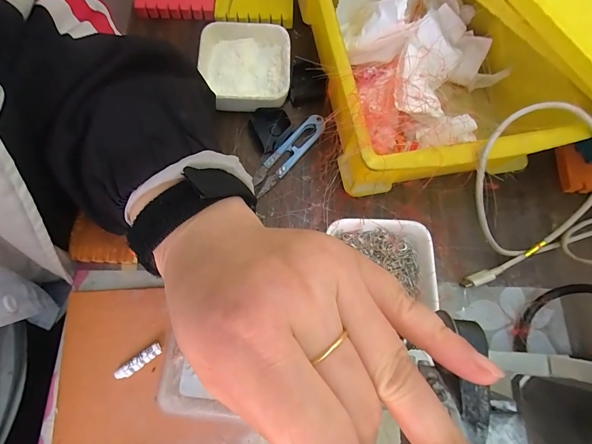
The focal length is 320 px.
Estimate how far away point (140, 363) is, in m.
0.232
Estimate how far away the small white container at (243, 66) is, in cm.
29.5
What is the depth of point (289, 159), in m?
0.283
